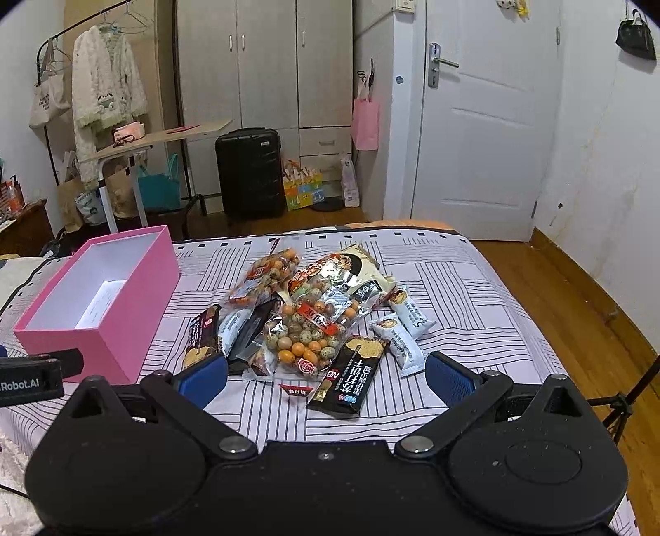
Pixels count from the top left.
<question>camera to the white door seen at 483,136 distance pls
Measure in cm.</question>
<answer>120.3cm</answer>
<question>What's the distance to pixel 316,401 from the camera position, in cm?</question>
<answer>32.9cm</answer>
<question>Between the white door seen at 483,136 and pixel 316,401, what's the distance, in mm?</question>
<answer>1437mm</answer>
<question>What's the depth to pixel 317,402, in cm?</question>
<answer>32.8cm</answer>
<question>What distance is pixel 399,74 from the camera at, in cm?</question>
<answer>104.0cm</answer>
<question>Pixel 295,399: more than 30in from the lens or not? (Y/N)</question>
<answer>N</answer>
